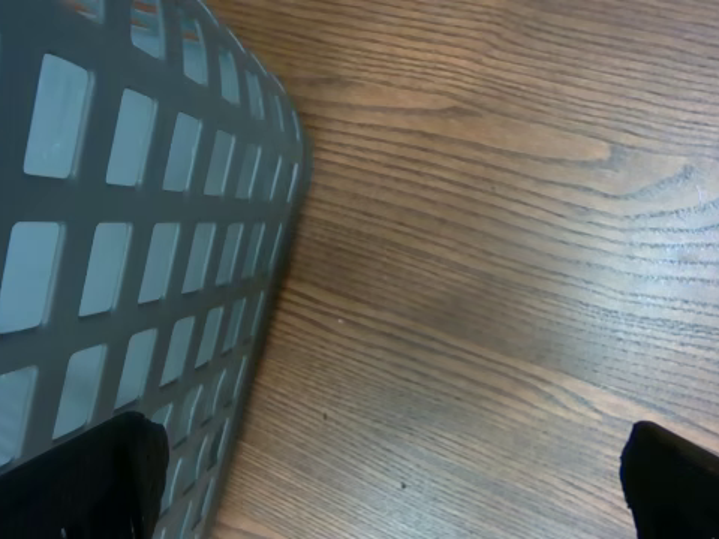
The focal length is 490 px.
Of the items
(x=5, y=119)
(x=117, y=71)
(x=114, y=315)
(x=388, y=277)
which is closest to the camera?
(x=5, y=119)

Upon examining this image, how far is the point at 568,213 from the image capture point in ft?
0.82

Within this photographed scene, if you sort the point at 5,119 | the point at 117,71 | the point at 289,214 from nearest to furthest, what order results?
1. the point at 5,119
2. the point at 117,71
3. the point at 289,214

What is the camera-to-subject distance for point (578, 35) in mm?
243

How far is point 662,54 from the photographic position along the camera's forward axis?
0.23 metres

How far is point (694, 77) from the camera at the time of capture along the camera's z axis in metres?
0.23

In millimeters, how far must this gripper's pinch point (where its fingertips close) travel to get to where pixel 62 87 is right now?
100

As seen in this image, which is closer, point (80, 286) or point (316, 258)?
point (80, 286)

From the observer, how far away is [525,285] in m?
0.26

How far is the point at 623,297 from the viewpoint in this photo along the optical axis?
0.24 meters

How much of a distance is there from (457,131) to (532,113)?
0.132 ft

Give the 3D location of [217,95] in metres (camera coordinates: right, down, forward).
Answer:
(-0.047, -0.058, 0.164)

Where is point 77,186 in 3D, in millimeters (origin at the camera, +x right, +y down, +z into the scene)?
(-66, -19, 117)

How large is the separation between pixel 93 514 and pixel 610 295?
0.789 feet

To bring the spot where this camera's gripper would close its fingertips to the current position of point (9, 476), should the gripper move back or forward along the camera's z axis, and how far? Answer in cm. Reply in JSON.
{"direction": "back", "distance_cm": 2.6}

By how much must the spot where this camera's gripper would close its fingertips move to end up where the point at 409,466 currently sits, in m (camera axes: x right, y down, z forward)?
(0.025, 0.082, 0.189)

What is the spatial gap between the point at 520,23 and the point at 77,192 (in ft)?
0.76

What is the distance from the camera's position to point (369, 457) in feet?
0.96

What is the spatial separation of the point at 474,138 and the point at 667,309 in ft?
0.44

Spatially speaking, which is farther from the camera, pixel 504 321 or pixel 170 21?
pixel 504 321

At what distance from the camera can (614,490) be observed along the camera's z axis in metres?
0.25

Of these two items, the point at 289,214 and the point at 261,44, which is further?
the point at 261,44

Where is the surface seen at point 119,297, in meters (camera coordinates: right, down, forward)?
(-0.068, 0.008, 0.142)

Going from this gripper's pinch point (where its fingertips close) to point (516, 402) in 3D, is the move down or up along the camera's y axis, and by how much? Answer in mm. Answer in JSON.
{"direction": "down", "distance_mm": 39}

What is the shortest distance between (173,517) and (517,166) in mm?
243

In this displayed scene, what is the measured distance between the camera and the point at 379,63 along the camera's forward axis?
27.6 centimetres

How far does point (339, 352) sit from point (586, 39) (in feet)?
0.71
